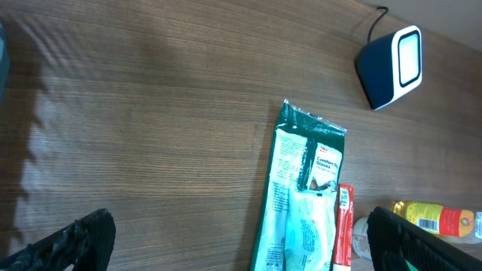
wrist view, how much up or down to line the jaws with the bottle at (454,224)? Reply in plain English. The gripper-frame vertical offset from the gripper line to the bottle at (454,224) comes out to 20.4 centimeters down.
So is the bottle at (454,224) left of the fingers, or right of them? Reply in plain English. To line up with the bottle at (454,224), the gripper must shift right.
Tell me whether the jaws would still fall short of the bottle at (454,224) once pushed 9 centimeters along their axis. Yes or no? yes
